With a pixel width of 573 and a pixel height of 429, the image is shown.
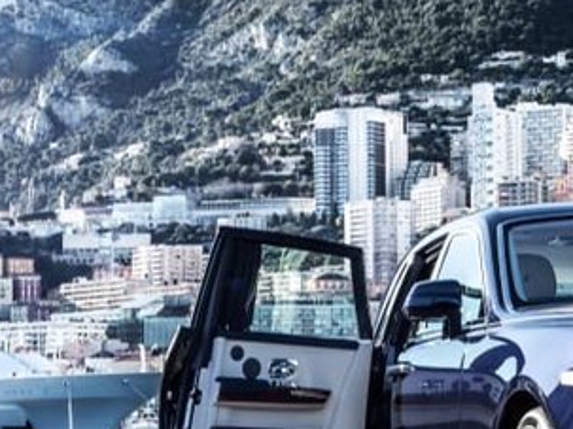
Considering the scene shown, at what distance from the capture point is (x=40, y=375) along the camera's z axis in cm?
8033

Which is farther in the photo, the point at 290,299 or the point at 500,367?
the point at 290,299

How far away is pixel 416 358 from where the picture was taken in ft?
28.5

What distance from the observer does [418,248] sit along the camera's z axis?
31.6ft

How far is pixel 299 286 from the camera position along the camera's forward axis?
487 inches

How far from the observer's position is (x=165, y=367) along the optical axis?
29.2 ft

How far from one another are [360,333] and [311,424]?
2.25 feet

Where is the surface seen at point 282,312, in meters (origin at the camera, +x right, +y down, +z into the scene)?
(-0.02, 0.45, 10.30)

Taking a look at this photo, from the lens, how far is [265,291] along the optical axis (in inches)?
394

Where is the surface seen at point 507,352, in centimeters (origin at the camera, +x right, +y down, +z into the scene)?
(75, 47, 766)

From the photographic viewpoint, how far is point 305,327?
1002 centimetres

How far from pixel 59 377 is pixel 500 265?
6705cm

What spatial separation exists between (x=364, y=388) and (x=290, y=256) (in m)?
1.67

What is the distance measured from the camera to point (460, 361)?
26.7 feet

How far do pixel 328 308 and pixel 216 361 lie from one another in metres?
1.71

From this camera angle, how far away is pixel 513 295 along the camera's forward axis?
8.22m

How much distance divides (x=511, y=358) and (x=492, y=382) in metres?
0.17

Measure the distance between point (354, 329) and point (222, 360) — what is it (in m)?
1.16

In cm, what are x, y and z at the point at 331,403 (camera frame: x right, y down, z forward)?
(18, 74, 877)
